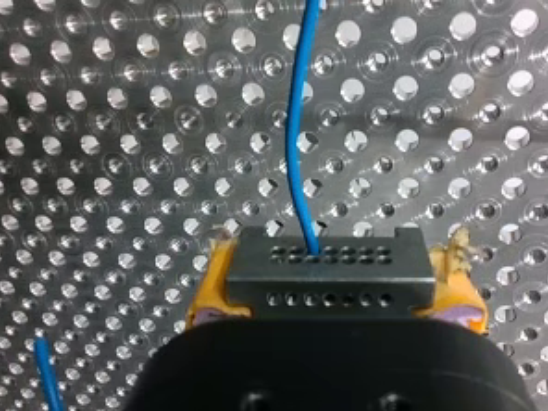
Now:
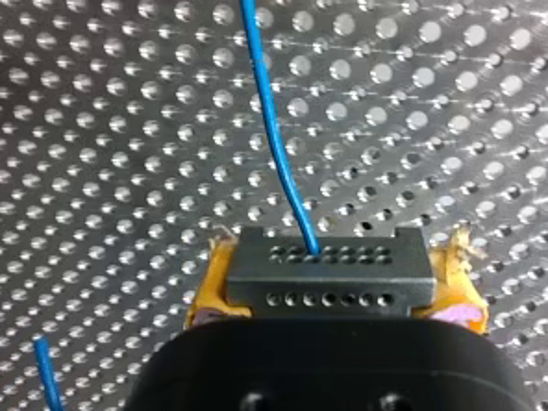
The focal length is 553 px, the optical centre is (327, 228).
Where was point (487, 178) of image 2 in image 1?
[155, 236]
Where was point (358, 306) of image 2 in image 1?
moved
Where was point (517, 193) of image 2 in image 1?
[187, 246]
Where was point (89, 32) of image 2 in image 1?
out of view
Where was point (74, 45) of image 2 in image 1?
out of view
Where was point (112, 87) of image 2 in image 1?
out of view
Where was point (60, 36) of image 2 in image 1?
out of view
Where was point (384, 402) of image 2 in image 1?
on the gripper
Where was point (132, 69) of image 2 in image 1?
out of view
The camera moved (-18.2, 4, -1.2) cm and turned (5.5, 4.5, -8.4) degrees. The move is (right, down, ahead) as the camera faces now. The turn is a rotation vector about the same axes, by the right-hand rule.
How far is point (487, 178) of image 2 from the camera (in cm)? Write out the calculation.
In image 1: (155, 236)
Lens distortion: small
Without the rotation = (155, 236) rotated by (-5.5, -4.5, 8.4) degrees = (102, 261)
Disparity in x = 102 - 487 = -385 px
Pixels from centre = 102 - 327 = -225 px
Depth = (focal length * move right - pixels from centre * move ahead) / disparity = (553 * (-18.2) - (-225) * (-1.2)) / (-385) = (-10064.6 - 270) / (-385) = -10334.6 / (-385) = 26.8 cm
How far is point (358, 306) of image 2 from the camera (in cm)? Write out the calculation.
In image 1: it moved, so can't triangulate
Depth by eye ≈ 11.6 cm
